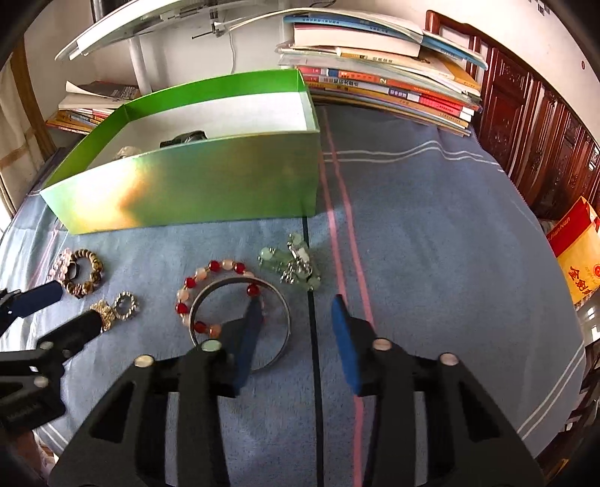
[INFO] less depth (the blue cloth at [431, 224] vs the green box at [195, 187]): the green box
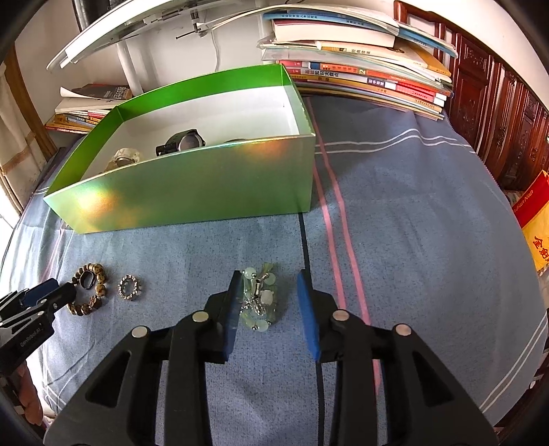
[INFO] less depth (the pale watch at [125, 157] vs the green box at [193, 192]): the green box
